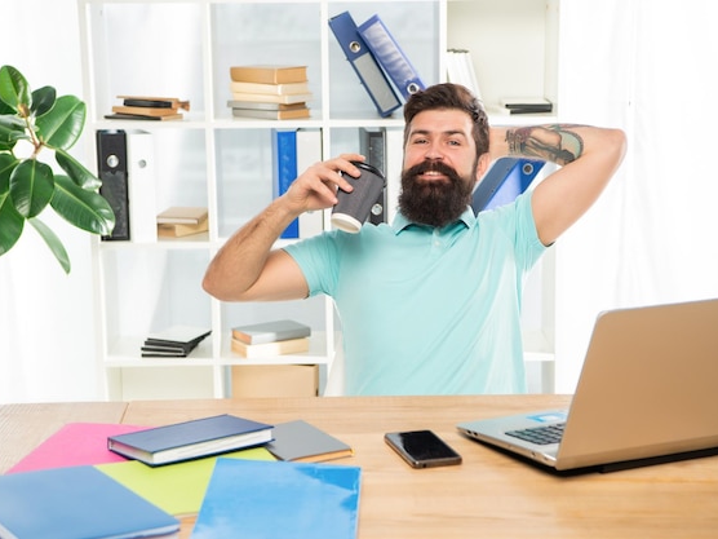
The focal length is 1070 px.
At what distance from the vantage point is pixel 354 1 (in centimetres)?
369

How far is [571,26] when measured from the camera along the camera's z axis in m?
3.81

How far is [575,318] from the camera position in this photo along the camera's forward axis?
156 inches

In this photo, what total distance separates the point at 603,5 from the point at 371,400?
235 centimetres

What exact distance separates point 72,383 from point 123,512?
287 centimetres

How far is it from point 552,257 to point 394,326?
4.66 ft

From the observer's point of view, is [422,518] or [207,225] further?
[207,225]

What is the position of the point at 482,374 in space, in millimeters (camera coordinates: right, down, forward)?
(273, 231, 2367)

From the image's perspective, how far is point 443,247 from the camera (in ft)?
8.15

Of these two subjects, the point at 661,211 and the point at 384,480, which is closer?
the point at 384,480

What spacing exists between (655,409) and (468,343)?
2.84 ft

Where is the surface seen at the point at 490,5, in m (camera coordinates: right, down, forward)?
(0.46, -0.93, 3.77)

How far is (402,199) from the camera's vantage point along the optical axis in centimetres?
247

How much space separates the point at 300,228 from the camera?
367 centimetres

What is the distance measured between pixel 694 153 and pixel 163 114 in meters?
1.88

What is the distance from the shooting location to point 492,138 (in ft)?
8.68

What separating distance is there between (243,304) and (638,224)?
1.49 m

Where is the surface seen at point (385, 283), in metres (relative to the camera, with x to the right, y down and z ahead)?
(0.06, 0.03, 2.42)

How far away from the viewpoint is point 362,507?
1.44 metres

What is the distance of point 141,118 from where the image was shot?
11.7 feet

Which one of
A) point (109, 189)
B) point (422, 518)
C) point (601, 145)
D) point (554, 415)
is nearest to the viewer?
point (422, 518)

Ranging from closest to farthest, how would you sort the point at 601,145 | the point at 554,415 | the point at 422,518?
the point at 422,518, the point at 554,415, the point at 601,145

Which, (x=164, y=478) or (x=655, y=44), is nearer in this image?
(x=164, y=478)
